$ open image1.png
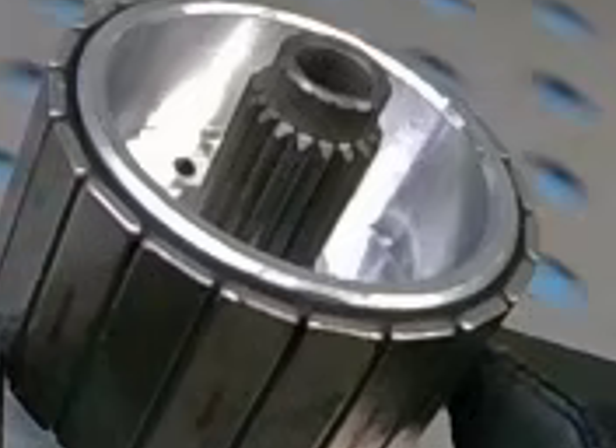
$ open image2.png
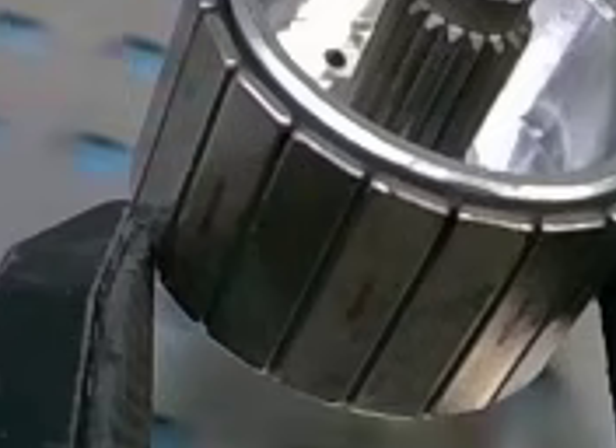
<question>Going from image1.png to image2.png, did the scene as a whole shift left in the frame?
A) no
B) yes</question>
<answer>A</answer>
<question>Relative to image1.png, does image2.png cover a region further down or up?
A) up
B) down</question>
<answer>B</answer>
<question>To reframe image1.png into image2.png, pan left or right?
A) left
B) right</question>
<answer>A</answer>
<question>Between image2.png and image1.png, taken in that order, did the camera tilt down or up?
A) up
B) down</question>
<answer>A</answer>
